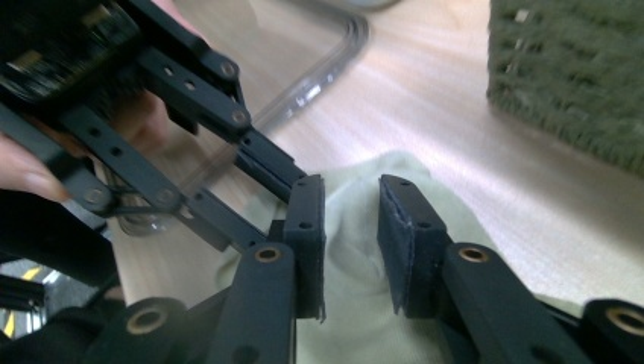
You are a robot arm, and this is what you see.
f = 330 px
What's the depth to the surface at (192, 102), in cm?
Somewhere near 13.5 centimetres.
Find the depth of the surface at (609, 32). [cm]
The depth is 8.9 centimetres.
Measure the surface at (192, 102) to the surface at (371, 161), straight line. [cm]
Roughly 8.4 centimetres in a straight line.
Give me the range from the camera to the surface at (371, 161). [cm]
15.8 centimetres, roughly.
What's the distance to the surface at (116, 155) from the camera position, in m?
Depth: 0.118 metres.
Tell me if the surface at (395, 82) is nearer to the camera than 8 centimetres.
No.
